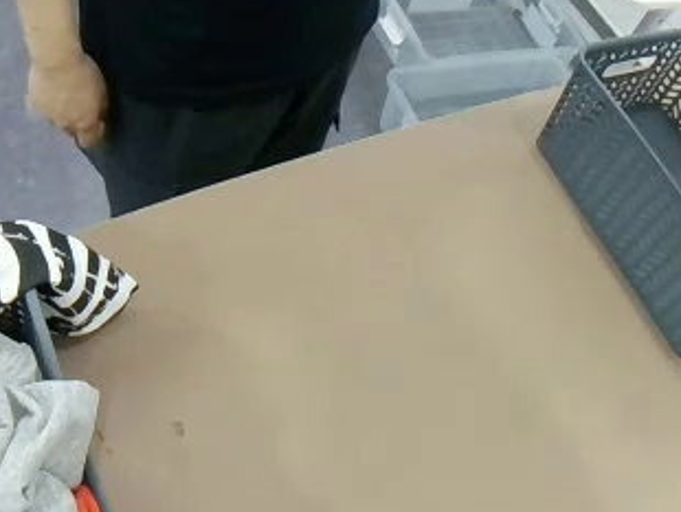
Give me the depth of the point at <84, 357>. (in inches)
Looks like 22.8 inches.

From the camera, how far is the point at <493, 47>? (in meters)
Estimated at 2.210 meters.

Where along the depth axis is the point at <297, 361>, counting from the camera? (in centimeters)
Depth: 61.8 centimeters.

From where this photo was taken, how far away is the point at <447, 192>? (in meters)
Maybe 0.742 meters.

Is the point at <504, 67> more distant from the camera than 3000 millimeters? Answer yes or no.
no

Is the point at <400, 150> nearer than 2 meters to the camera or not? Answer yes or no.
yes

